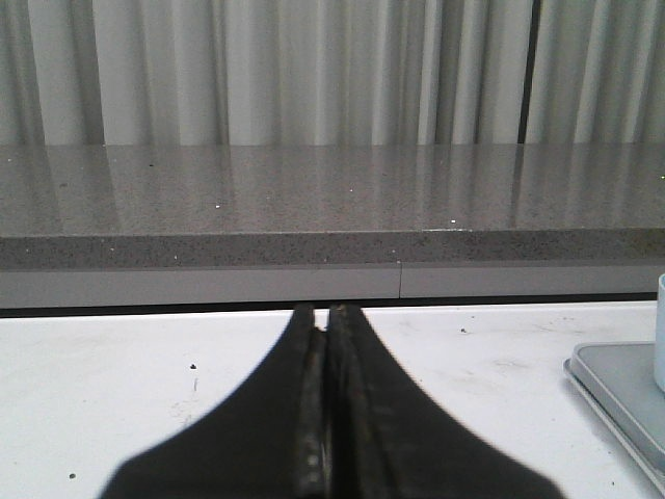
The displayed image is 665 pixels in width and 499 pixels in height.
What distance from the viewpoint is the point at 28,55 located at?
104.1 cm

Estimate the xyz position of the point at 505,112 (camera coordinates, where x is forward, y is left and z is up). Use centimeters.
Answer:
(108.9, -36.6, 24.2)

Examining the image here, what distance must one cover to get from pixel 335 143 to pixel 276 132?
5.14 inches

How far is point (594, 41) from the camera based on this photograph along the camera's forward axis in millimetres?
1049

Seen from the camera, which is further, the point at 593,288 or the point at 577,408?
the point at 593,288

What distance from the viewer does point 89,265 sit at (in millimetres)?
573

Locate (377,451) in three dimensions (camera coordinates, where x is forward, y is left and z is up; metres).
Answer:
(0.065, -0.006, -0.029)

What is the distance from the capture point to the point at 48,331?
1.811ft

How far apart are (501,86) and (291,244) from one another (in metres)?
0.713

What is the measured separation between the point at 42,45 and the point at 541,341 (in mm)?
1036

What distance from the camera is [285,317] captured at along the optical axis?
578mm

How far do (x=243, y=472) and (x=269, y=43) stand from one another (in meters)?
1.073

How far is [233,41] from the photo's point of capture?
101.9 centimetres

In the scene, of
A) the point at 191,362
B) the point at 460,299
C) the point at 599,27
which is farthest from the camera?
the point at 599,27

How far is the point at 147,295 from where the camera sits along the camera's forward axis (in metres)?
0.593

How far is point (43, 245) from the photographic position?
563 mm

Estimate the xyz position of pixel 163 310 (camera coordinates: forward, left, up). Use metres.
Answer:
(0.598, 0.198, -0.098)

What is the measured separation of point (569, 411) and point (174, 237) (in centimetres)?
42.1

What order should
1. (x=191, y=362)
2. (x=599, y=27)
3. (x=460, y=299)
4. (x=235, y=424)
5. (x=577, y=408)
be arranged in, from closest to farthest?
(x=235, y=424)
(x=577, y=408)
(x=191, y=362)
(x=460, y=299)
(x=599, y=27)

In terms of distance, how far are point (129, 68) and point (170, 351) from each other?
2.378 feet

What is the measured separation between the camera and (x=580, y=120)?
1.099m

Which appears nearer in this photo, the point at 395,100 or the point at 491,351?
the point at 491,351

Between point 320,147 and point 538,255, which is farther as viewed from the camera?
point 320,147
